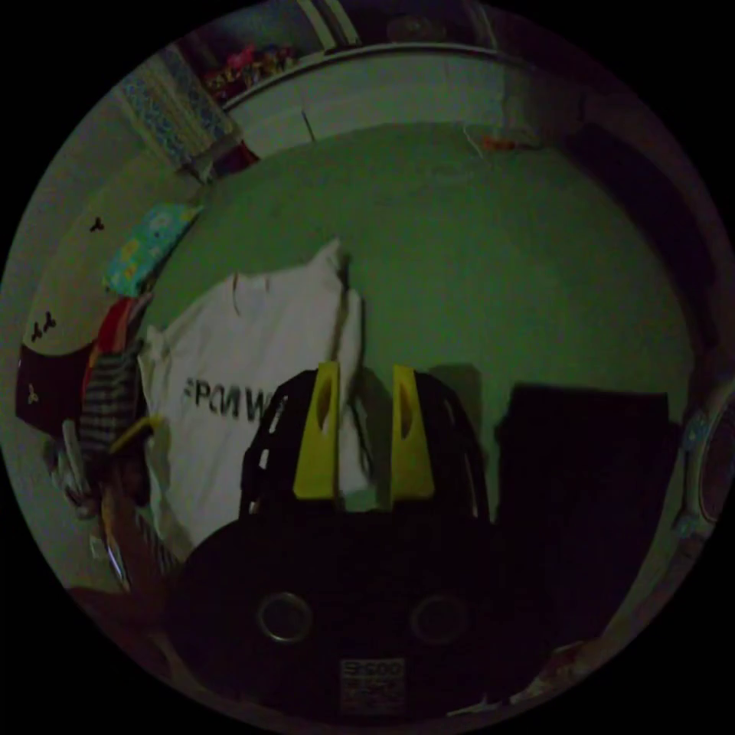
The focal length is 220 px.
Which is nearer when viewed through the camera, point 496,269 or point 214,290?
point 496,269

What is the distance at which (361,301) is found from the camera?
320mm

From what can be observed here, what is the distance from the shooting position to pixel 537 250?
287 millimetres

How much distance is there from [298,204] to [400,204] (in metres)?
0.294

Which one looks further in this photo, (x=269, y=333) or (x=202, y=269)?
(x=202, y=269)

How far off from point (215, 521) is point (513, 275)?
680mm

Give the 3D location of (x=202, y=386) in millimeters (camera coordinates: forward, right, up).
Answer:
(357, -339, -26)

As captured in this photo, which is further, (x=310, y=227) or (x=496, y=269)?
(x=310, y=227)

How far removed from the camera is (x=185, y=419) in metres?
0.351

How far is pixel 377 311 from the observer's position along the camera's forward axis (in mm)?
310

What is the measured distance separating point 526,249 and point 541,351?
8.13 inches

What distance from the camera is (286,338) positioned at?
0.329m

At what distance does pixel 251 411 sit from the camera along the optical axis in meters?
0.315

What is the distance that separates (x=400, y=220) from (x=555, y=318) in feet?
1.088

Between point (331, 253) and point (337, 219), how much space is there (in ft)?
0.437

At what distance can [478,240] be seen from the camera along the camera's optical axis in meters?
0.315

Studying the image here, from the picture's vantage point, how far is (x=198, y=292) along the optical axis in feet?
1.537

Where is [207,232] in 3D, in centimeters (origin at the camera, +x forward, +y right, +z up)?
(60.5, -65.6, 56.3)

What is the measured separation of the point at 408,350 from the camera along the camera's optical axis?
28.4 cm

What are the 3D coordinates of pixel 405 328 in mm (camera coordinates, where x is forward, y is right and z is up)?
(294, 48, 62)

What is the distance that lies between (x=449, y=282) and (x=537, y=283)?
0.155 m
